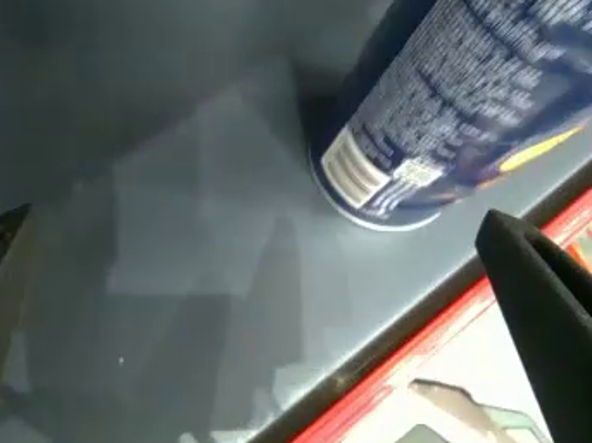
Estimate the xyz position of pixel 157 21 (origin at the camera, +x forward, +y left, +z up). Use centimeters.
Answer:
(23.5, 5.8, 8.3)

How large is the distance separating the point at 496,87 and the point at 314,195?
0.10 metres

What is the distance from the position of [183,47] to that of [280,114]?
0.159 ft

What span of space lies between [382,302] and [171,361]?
0.09 meters

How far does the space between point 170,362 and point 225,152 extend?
8.6 cm

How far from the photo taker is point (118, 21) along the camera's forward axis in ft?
0.76

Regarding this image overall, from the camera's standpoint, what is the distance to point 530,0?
4.82 inches

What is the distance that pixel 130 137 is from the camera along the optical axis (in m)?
0.22

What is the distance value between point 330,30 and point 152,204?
0.361 feet

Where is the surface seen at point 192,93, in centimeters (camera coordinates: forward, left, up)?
(23.2, 4.3, 5.2)

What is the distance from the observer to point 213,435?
20.2cm

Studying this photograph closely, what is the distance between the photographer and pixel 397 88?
0.551 ft

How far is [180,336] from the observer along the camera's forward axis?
207 millimetres

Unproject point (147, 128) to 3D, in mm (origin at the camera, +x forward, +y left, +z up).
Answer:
(223, 60, 37)

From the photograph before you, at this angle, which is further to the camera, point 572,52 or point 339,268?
point 339,268

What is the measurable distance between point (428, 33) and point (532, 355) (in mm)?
81

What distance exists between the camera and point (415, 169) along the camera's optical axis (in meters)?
0.19

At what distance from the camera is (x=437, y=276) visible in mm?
244

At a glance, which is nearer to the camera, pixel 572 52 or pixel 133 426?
pixel 572 52

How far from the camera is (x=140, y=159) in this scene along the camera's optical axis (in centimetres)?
21.9

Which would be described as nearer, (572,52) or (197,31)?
(572,52)
